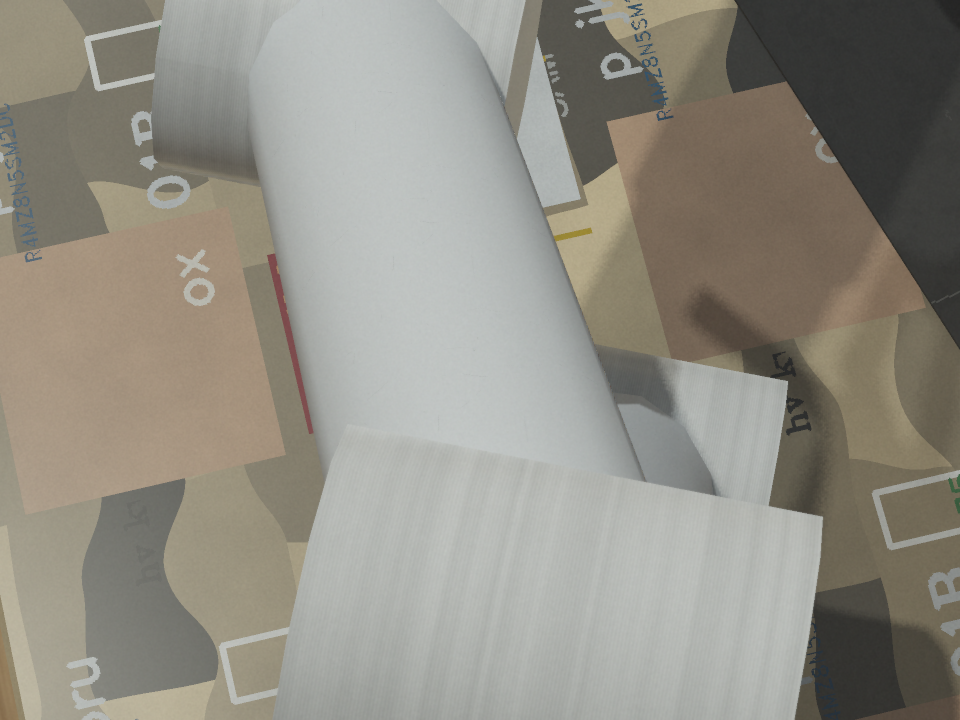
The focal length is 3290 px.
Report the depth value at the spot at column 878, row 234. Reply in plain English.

The range from the camera to the spot at column 878, row 234 is 99.0 centimetres.

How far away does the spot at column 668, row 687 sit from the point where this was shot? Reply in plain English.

From where the picture was taken, the spot at column 668, row 687 is about 49.8 centimetres away.

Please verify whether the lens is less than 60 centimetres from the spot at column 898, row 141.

no

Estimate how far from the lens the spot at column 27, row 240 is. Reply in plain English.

Looking through the camera, the spot at column 27, row 240 is about 98.8 centimetres away.

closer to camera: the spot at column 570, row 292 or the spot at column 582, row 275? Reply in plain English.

Weighing the spot at column 570, row 292 against the spot at column 582, row 275 for camera distance, the nearer is the spot at column 570, row 292.

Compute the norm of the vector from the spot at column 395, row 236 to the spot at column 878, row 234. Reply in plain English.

As the crow flies, the spot at column 395, row 236 to the spot at column 878, row 234 is 39.7 centimetres.

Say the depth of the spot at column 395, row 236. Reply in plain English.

From the look of it, the spot at column 395, row 236 is 61.6 centimetres from the camera.

